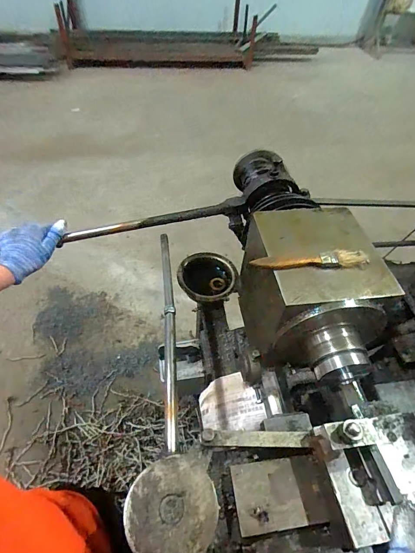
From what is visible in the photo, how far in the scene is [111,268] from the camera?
175.2cm

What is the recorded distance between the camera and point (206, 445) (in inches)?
15.30

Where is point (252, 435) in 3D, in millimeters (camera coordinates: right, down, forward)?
(55, 196, 396)

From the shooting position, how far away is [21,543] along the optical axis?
259 mm

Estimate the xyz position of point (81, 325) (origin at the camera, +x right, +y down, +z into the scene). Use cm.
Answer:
(-58.1, 22.7, 148.0)

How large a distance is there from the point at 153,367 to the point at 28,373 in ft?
1.68

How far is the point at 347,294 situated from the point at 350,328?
5.2 cm

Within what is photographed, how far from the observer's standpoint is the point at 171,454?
38.3 cm

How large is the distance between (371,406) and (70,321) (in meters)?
1.36

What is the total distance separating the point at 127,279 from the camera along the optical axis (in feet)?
5.68

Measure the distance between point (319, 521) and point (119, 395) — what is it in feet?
3.54

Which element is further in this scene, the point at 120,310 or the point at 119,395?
the point at 120,310

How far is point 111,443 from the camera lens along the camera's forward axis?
1139 millimetres

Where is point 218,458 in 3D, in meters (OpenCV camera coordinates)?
(0.014, 0.230, 0.406)

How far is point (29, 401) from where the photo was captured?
4.153 feet

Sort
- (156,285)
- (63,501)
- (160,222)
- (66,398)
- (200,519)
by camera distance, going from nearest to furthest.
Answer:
(200,519) → (63,501) → (160,222) → (66,398) → (156,285)

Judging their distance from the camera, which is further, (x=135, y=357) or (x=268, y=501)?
(x=135, y=357)

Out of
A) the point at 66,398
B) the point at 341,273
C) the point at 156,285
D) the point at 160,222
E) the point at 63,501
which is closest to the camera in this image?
the point at 341,273

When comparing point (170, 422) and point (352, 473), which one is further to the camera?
point (170, 422)

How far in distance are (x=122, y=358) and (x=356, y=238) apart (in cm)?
116.6

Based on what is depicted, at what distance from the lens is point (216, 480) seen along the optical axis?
391mm

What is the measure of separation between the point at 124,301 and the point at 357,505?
54.27 inches

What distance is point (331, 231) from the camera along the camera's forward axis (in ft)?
1.53
